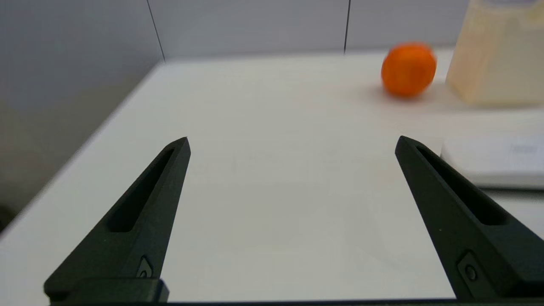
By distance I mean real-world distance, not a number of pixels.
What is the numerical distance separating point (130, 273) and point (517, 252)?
9.4 cm

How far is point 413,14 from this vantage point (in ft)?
1.844

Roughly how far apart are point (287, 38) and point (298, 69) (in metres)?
0.117

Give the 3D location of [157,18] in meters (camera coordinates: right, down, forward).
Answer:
(-0.243, -0.285, 0.558)

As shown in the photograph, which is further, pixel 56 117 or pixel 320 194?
pixel 56 117

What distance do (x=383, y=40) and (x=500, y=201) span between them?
0.451 metres

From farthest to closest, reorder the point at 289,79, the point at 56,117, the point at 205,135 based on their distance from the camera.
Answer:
the point at 56,117, the point at 289,79, the point at 205,135

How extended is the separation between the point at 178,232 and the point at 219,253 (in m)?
0.046

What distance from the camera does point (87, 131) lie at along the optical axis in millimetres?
723

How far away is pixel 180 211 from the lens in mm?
263

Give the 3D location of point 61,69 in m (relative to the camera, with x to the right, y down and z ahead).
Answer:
(-0.486, -0.199, 0.614)

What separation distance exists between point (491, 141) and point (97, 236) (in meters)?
0.340

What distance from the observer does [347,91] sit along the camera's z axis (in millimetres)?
442

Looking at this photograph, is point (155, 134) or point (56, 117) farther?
point (56, 117)

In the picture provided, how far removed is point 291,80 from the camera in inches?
18.92

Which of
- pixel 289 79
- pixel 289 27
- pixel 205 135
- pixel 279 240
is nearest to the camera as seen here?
pixel 279 240

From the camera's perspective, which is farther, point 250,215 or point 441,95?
point 441,95

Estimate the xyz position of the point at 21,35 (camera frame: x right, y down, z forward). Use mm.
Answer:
(-531, -252, 568)

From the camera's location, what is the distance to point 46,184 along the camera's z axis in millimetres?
851

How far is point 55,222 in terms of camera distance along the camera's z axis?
10.15 inches

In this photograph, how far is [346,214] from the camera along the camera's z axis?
0.251m

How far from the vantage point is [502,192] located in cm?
26.1

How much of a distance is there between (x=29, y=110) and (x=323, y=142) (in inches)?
30.11
